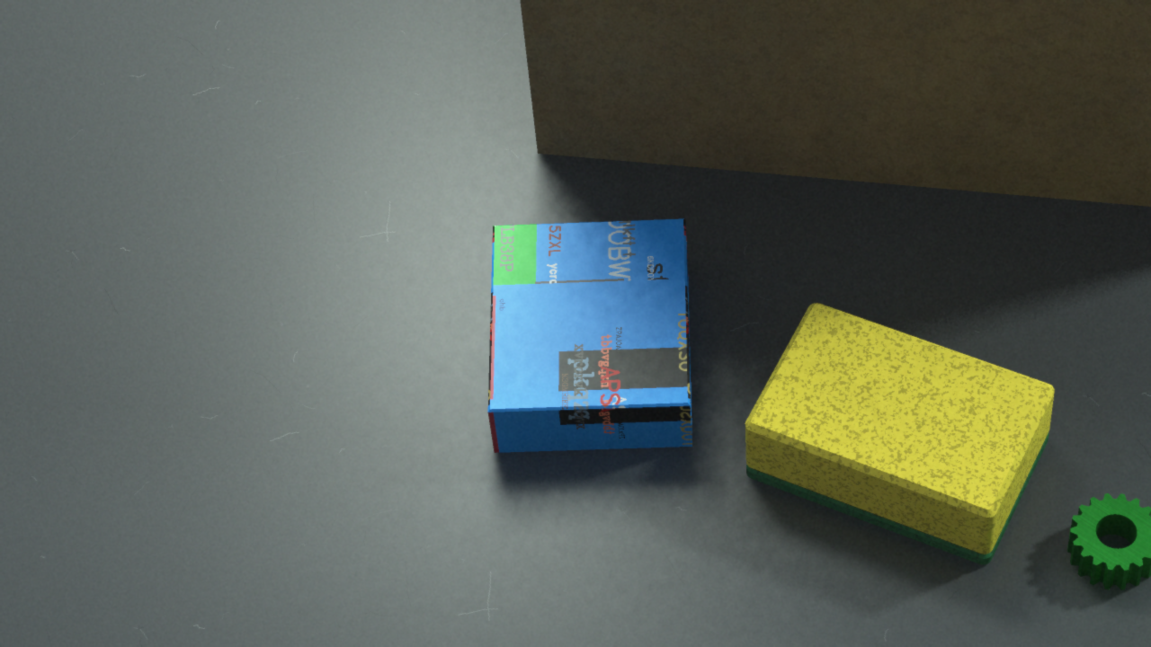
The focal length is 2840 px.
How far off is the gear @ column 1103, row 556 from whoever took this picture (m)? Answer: 0.974 m
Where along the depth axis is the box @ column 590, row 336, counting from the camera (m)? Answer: 1.025 m
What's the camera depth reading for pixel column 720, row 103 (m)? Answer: 1.072 m
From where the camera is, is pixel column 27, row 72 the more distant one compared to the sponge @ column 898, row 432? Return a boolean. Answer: true
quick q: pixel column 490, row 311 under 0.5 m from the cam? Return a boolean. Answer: false
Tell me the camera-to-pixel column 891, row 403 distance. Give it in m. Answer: 0.992 m
